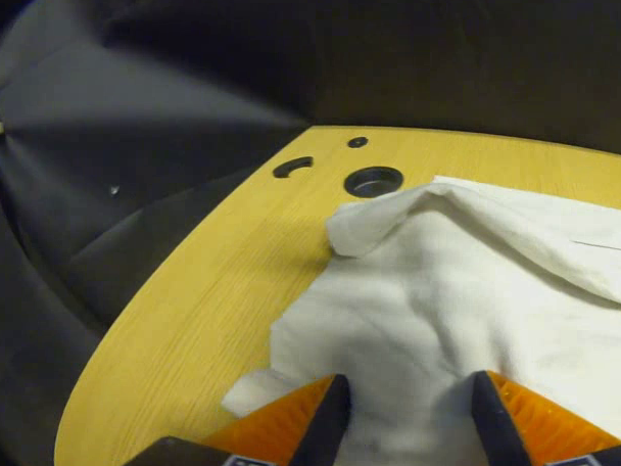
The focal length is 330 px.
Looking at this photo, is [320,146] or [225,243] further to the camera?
[320,146]

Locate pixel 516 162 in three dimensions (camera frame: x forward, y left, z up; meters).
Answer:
(0.248, -0.182, 0.077)

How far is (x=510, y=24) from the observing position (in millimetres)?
178

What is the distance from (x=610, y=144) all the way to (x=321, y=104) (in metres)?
0.33

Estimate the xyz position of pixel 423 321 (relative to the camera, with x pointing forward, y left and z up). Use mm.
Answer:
(148, -54, -50)

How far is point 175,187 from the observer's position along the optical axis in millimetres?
448

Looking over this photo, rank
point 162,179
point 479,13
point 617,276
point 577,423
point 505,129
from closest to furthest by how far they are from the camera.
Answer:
point 577,423 < point 617,276 < point 479,13 < point 505,129 < point 162,179

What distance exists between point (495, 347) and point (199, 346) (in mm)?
171

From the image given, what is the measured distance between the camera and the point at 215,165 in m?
0.43

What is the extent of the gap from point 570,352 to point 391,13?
31.3 cm

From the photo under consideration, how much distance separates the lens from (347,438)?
4.52 inches

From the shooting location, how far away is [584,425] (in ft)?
0.19

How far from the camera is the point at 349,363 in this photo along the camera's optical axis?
144mm

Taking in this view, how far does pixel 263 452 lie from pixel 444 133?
1.153 ft

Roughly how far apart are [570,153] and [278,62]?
33.1 cm

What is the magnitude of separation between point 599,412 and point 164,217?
532mm

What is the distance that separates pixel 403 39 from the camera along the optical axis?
0.24 meters

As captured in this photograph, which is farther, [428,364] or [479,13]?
[479,13]

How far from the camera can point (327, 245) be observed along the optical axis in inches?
8.97

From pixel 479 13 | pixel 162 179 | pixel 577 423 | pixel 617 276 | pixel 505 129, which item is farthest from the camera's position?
pixel 162 179

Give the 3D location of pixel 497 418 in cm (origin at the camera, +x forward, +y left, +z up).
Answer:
(7.7, -5.6, -7.0)

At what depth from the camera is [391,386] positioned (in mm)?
126
